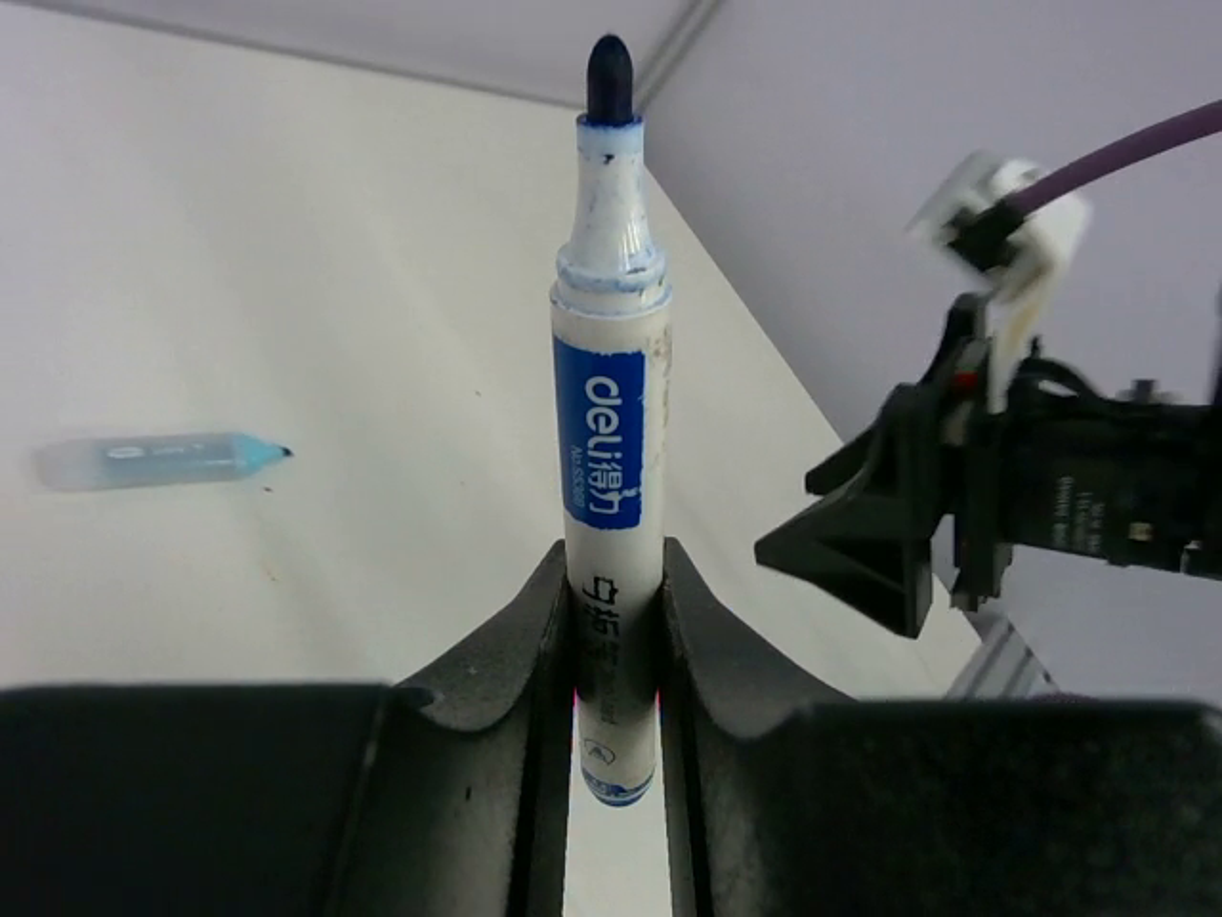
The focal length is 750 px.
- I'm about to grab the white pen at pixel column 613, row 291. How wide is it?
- 1.5 centimeters
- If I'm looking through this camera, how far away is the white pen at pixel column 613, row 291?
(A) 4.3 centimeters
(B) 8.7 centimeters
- B
